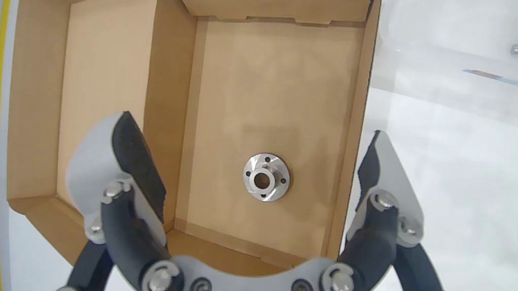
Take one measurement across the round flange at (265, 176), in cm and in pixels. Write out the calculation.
Physical size ≈ 5.5 cm
Edges: (260, 153), (272, 200)
Size in the image = sqrt((272 - 260)^2 + (200 - 153)^2) = 49 px
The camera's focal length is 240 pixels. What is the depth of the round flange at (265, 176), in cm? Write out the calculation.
Depth = focal length * physical size / size in the image = 240 * 5.5 / 49 = 26.9 cm
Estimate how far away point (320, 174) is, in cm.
26.2
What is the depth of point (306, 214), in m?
0.27
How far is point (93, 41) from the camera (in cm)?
30.8
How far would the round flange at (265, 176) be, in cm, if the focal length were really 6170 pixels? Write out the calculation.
Depth = focal length * physical size / size in the image = 6170 * 5.5 / 49 = 692.6 cm
